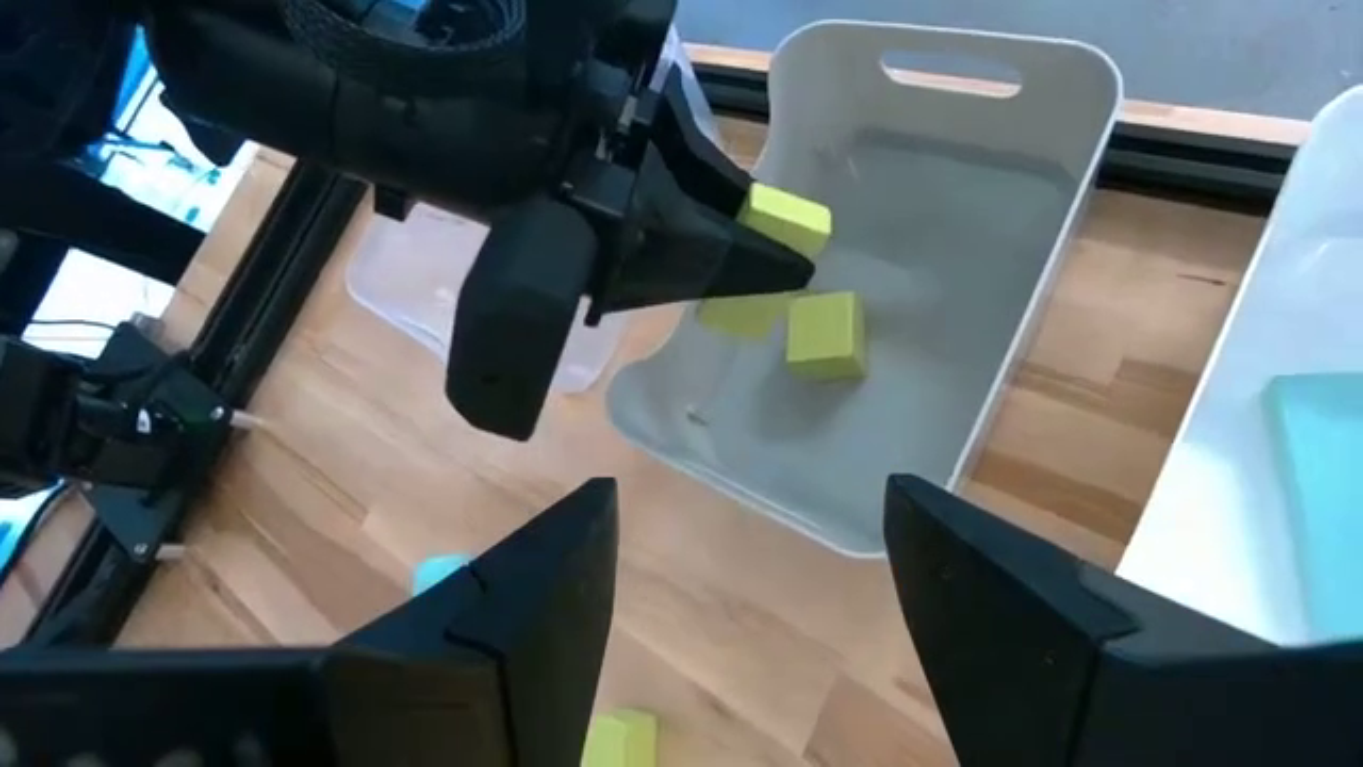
If my eyes are on the small teal block at pixel (1312,403) and I'm where the camera is, should I glance left or right to spot the yellow-green block at pixel (825,333)? -> Left.
To move the small teal block at pixel (1312,403) farther from the middle of the picture, which way would it have to go, left or right? -> Right.
